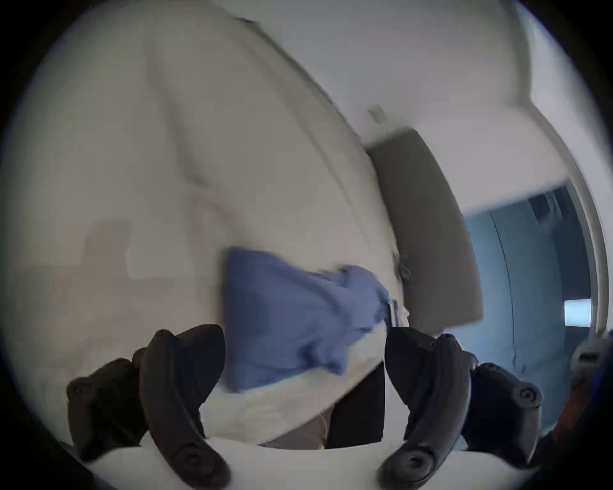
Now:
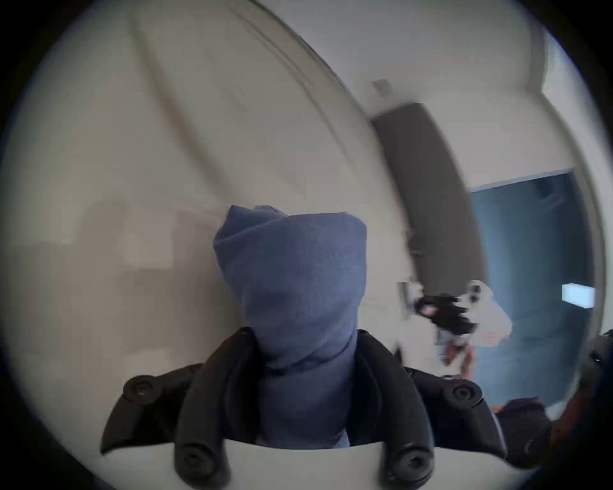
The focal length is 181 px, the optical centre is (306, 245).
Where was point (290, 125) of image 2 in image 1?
[269, 123]
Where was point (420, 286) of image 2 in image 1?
[407, 313]
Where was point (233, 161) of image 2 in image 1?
[205, 133]
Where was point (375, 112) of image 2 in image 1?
[370, 140]
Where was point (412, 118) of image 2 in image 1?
[406, 144]
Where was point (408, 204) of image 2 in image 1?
[398, 229]
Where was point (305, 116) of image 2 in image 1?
[287, 121]
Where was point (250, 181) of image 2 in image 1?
[216, 150]
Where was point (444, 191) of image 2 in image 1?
[434, 216]
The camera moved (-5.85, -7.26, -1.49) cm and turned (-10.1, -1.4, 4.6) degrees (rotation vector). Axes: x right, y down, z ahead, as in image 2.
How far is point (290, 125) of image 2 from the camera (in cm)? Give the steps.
Match in image 1: (269, 123)
Lens distortion: too large to triangulate
Depth ≈ 26.9 cm
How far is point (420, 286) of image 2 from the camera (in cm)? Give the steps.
Match in image 1: (407, 313)
Lens distortion: too large to triangulate
Depth ≈ 94.2 cm
